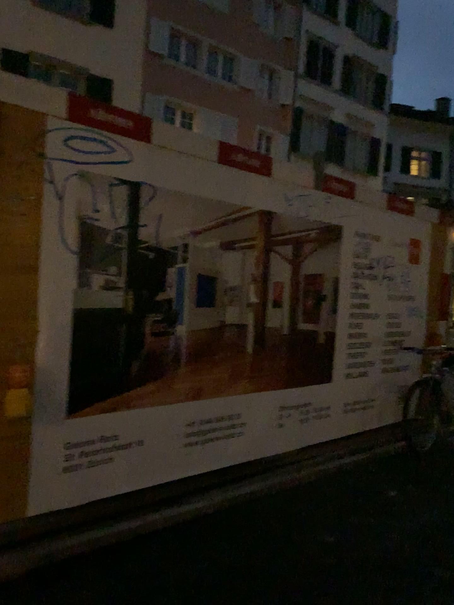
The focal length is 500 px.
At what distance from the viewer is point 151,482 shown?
295 cm

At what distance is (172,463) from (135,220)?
1.48 m

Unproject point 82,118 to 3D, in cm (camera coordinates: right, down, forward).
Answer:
(-74, -91, 258)

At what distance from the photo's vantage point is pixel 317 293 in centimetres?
395

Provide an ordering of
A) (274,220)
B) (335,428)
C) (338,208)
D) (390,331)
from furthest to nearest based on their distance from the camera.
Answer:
(390,331) → (335,428) → (338,208) → (274,220)

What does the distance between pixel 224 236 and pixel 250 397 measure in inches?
44.3

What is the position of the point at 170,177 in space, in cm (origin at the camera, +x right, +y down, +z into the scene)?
(-33, -70, 295)

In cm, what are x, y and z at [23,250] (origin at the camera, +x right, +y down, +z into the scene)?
(-99, -22, 245)

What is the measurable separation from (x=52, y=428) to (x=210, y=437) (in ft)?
3.60

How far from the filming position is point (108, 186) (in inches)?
107

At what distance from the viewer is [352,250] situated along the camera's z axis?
4.18 meters

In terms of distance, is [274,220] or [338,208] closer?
[274,220]

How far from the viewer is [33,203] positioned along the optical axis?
2.46 m

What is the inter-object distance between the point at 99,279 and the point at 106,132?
789 mm

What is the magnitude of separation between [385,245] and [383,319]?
669 millimetres

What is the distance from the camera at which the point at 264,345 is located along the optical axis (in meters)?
3.60

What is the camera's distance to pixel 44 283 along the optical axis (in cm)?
249

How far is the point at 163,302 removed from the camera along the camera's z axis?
9.80 ft

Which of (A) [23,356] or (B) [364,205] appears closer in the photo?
(A) [23,356]

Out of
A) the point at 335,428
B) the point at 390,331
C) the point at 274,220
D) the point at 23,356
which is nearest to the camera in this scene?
the point at 23,356

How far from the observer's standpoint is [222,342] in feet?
10.8

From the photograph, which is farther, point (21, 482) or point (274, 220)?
point (274, 220)

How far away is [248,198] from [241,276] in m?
0.52
